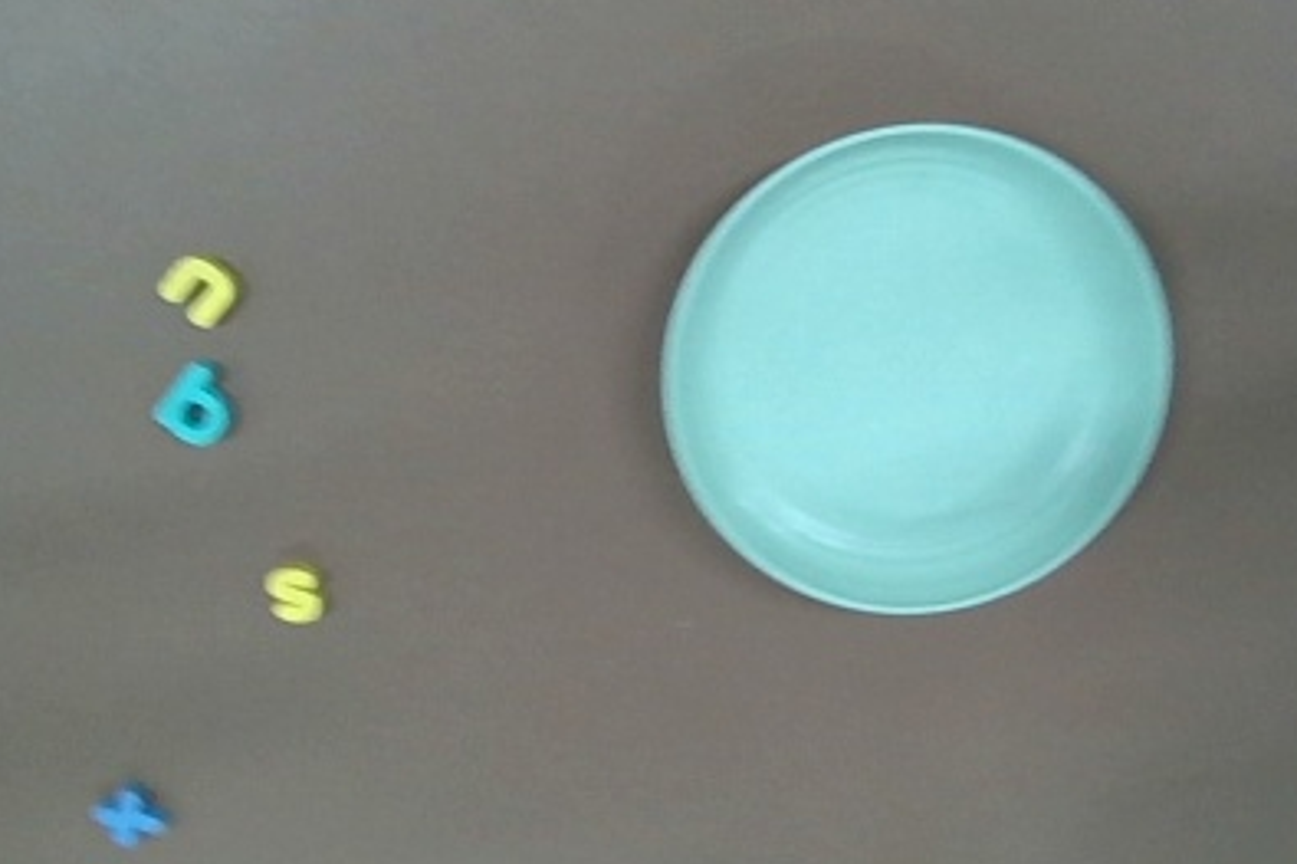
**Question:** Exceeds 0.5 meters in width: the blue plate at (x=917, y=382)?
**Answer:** no

